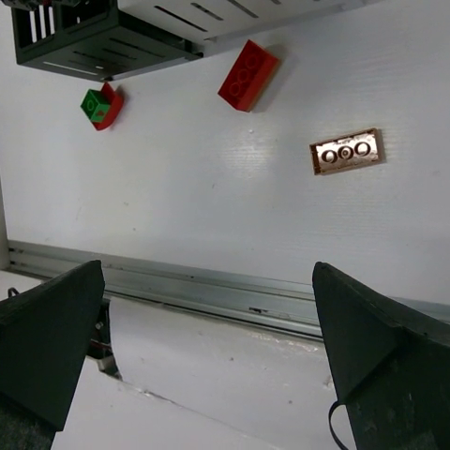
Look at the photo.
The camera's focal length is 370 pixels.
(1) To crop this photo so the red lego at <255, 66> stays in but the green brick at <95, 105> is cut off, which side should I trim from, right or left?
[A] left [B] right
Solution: A
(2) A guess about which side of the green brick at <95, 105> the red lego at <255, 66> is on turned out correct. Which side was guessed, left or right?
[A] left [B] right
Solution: B
